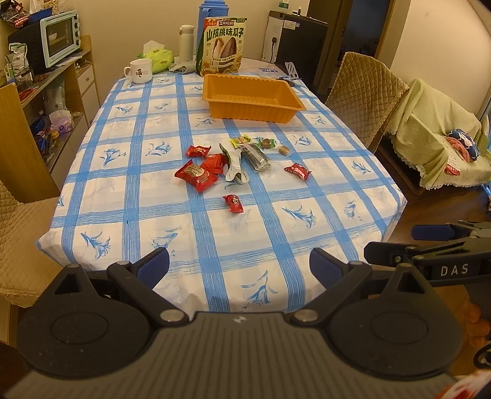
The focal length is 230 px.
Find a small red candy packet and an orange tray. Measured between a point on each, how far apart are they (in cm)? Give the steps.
Small red candy packet: pixel (191, 173), depth ≈ 40.1 cm
Orange tray: pixel (270, 97), depth ≈ 72.2 cm
Difference across the image ≈ 34.5 cm
Depth difference = 72.2 - 40.1 = 32.1 cm
Total distance = √(difference across the image² + depth difference²) = √(34.5² + 32.1²) = 47.1 cm
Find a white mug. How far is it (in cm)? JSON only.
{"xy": [140, 69], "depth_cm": 68.4}
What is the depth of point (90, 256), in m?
0.294
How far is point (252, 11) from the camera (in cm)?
117.2
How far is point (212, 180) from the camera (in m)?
0.418
